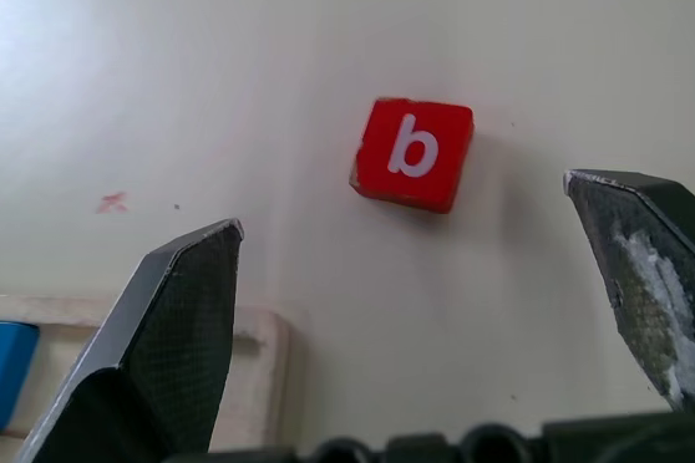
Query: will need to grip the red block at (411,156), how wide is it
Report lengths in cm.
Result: 2.9 centimetres.
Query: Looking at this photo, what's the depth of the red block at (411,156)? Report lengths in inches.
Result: 5.3 inches.
